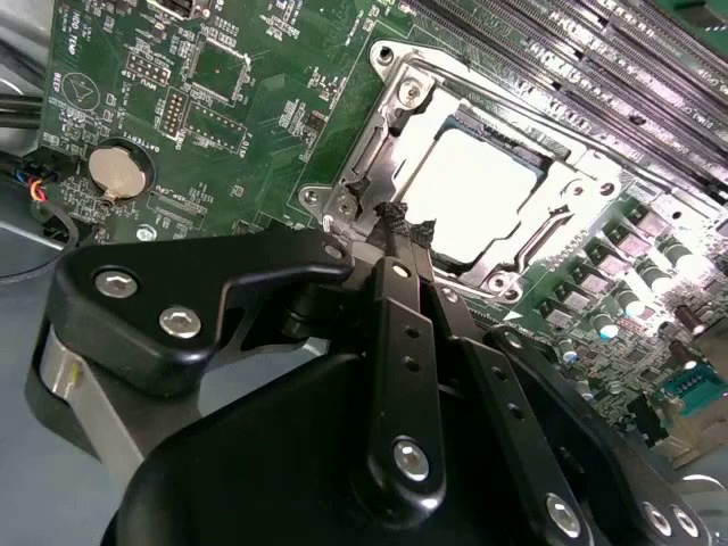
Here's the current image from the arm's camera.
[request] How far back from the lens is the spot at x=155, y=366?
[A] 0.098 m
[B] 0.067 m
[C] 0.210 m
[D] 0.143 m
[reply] B
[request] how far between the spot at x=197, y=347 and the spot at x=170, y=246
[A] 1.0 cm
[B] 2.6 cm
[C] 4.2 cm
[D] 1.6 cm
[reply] B
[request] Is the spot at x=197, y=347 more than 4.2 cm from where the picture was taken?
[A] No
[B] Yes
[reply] B
